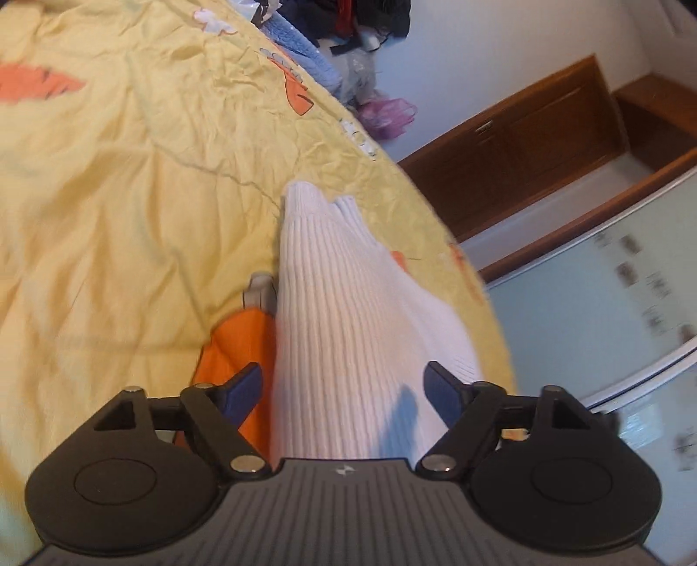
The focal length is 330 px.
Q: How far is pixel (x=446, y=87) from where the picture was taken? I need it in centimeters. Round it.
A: 182cm
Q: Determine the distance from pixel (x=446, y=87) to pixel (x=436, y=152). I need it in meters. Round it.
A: 0.49m
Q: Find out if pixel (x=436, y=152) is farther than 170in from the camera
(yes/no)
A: No
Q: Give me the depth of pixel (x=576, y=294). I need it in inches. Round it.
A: 44in
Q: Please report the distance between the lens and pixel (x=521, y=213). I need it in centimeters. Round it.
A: 237cm
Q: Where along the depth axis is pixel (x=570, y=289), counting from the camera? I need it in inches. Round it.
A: 45in
